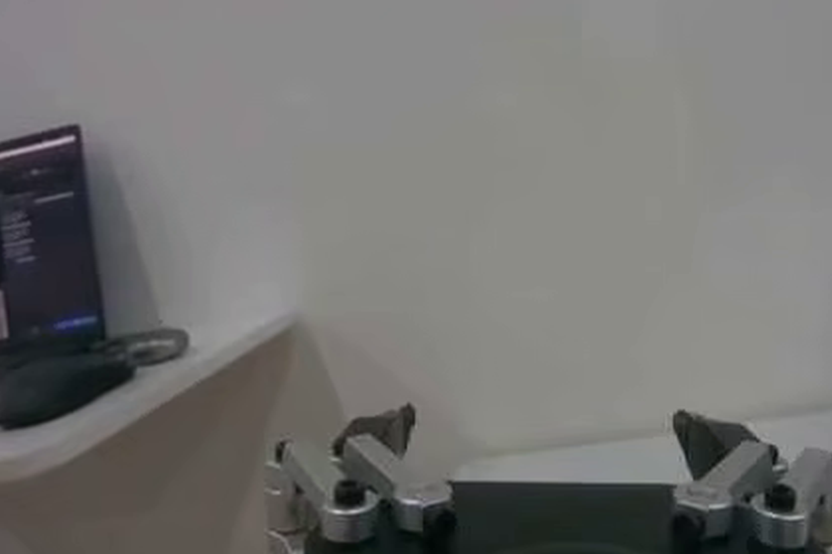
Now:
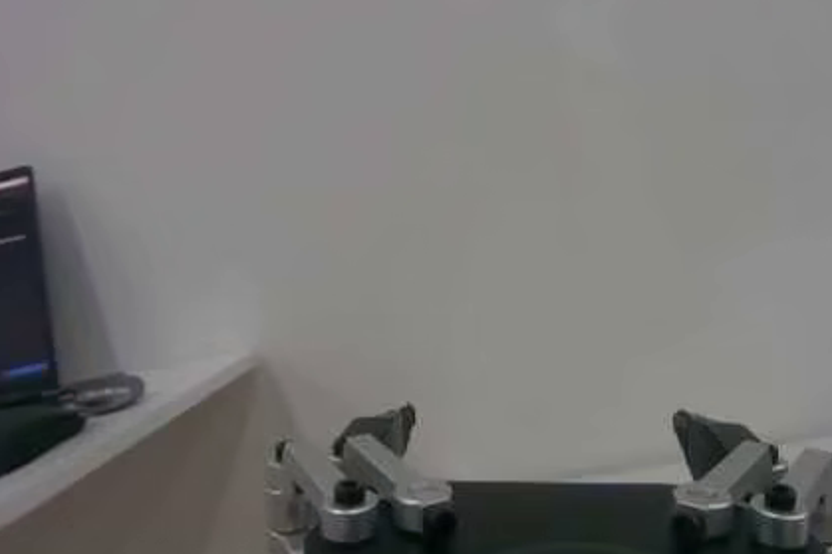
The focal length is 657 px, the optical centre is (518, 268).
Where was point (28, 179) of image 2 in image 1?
[76, 138]
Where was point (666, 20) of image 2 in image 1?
out of view
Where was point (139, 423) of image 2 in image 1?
[184, 375]
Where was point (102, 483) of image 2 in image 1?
[146, 433]
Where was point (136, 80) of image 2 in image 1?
[177, 39]
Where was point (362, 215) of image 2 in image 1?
[398, 176]
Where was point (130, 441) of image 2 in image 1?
[176, 390]
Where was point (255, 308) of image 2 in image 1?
[293, 267]
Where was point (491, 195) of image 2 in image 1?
[527, 157]
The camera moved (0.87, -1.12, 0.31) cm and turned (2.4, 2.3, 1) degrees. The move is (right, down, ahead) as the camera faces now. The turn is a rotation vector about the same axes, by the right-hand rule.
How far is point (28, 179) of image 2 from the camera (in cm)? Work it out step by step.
In image 1: (76, 138)
Lens distortion: small
With the camera's turn undone = (76, 138) rotated by (-2.4, -2.3, -1) degrees = (38, 171)
Parallax in x = 38 - 28 = 10 px
Pixels from centre = 38 - 518 = -480 px
Depth = (focal length × move right - pixels from centre × move ahead) / parallax = (657 × 0.87 - (-480) × 0.31) / 10 = (571.59 - (-148.8)) / 10 = 720.39 / 10 = 72.0 cm
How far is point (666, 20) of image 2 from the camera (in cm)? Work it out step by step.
In image 1: out of view, so can't triangulate
Depth ≈ 64.0 cm
